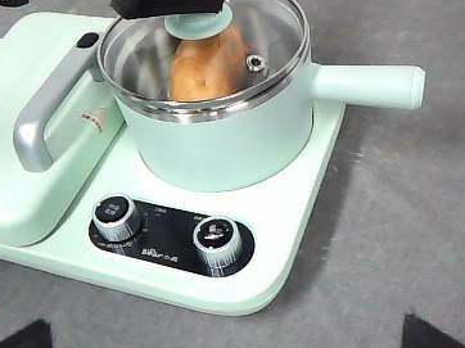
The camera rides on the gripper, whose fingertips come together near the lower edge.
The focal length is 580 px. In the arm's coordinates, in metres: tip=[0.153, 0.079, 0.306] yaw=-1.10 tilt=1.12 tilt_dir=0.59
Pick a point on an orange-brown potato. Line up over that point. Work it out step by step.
Orange-brown potato: pixel (206, 67)
Spot straight below the gripper: below the picture
Error right in the picture: about -0.048 m
Error up in the picture: about 0.296 m
Picture right, in the arm's axes = (cos(yaw), sin(yaw)) = (cos(-1.10), sin(-1.10)) = (0.454, -0.891)
Picture up, in the arm's axes = (-sin(yaw), cos(yaw)) = (0.891, 0.454)
Move = error right * picture right + error up * picture up = -0.048 * (0.454, -0.891) + 0.296 * (0.891, 0.454) = (0.242, 0.177) m
Goal = tip + move = (0.153, 0.079) + (0.242, 0.177) = (0.395, 0.256) m
Distance to move = sqrt(0.242^2 + 0.177^2) = 0.300 m
Already lined up (within 0.02 m)? 0.300 >= 0.02, so no
